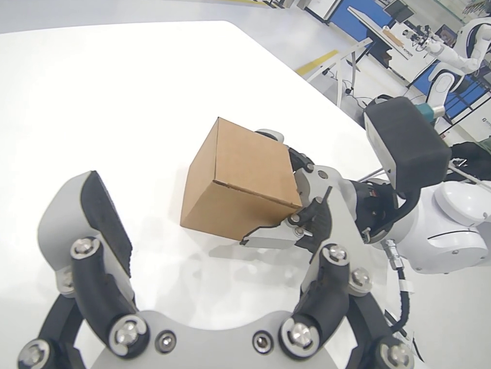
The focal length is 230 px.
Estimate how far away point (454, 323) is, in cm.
129.3
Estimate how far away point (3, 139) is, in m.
0.201
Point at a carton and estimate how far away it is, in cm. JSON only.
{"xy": [238, 179], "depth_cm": 18.4}
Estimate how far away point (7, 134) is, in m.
0.204
